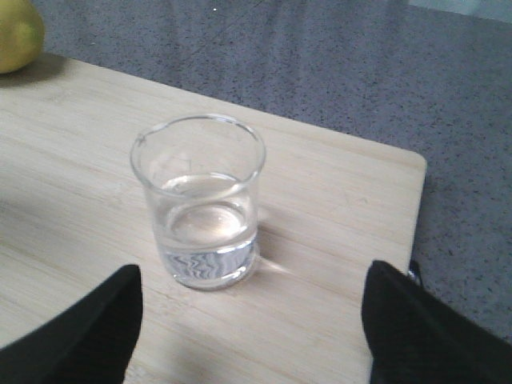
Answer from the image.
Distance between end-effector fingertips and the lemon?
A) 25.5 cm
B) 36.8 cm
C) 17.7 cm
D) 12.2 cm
A) 25.5 cm
